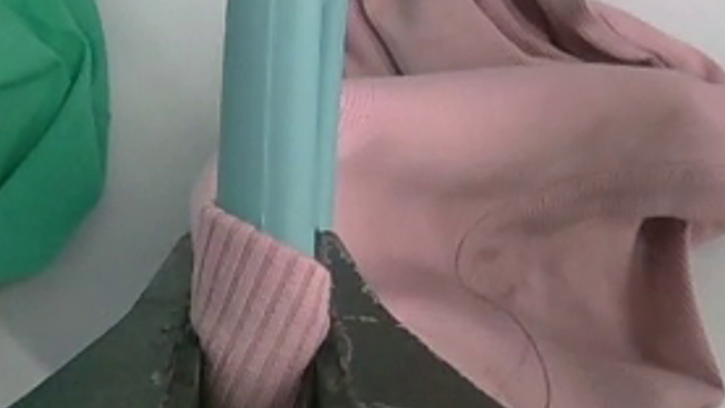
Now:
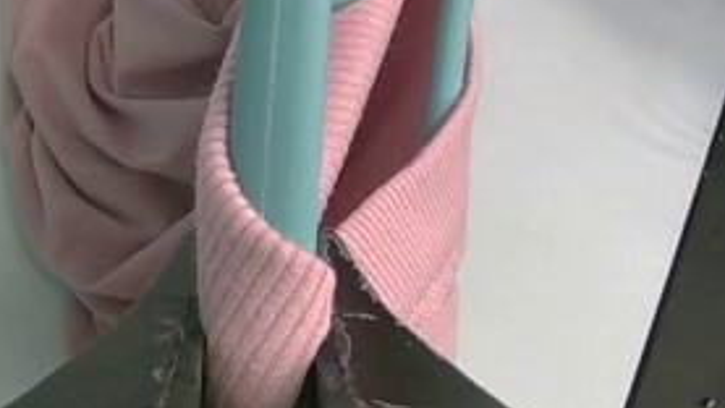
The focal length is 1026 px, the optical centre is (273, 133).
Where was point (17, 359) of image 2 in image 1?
hidden
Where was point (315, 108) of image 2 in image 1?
moved
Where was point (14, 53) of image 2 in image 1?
out of view
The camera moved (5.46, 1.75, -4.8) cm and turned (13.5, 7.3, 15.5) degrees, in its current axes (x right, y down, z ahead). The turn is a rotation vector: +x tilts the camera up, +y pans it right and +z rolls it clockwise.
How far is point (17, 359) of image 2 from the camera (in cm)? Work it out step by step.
Match in image 1: hidden, so can't triangulate
Estimated depth ≈ 38.7 cm
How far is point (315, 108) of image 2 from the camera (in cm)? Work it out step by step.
Match in image 1: it moved, so can't triangulate
Estimated depth ≈ 11.0 cm
